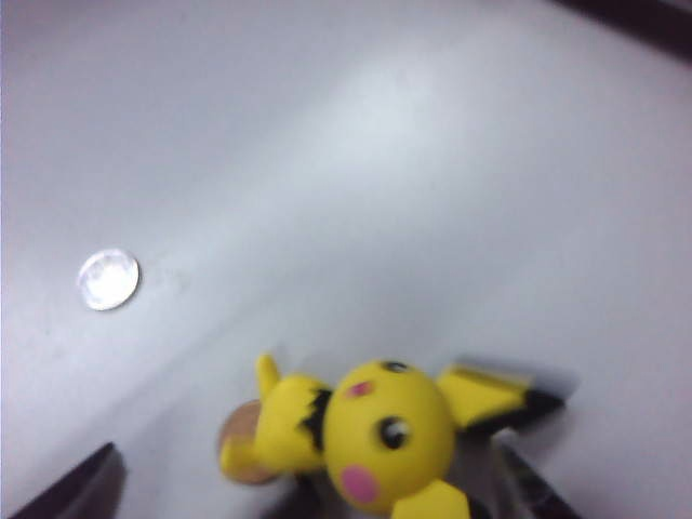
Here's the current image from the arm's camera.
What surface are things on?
They are on a plain, smooth, pale grey surface.
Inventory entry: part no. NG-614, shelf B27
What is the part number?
NG-614
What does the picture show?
A yellow Pikachu figure lies on a pale grey surface near a small shiny silver disc, with dark gripper tips blurred at the bottom edge.
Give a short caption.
A toy Pikachu lies within reach of a gripper.
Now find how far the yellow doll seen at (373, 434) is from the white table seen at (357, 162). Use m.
The distance of the white table seen at (357, 162) from the yellow doll seen at (373, 434) is about 0.096 meters.
